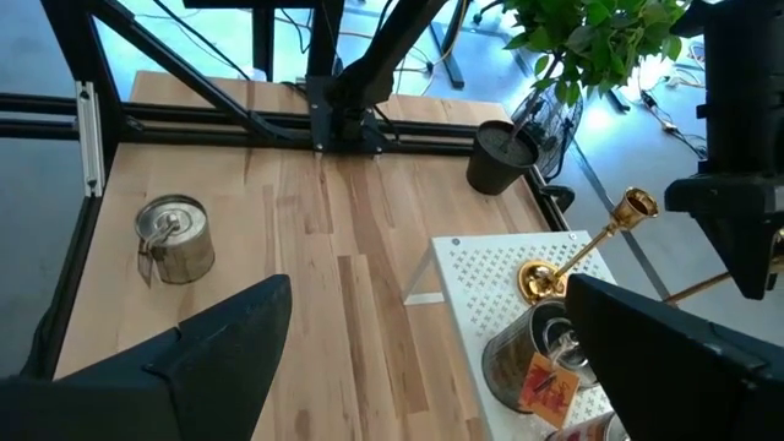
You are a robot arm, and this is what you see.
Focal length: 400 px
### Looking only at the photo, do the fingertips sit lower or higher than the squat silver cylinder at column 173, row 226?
The fingertips are lower in the photo.

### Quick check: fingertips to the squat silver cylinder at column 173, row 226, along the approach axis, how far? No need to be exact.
33 cm from the fingertips.

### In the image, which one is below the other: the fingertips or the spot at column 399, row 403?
In the image, the spot at column 399, row 403 is below the fingertips.

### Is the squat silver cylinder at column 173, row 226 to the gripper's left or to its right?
Pretty sure it's left.

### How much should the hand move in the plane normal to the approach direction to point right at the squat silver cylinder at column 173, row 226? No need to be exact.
Shift 28 cm left and 11 cm down.

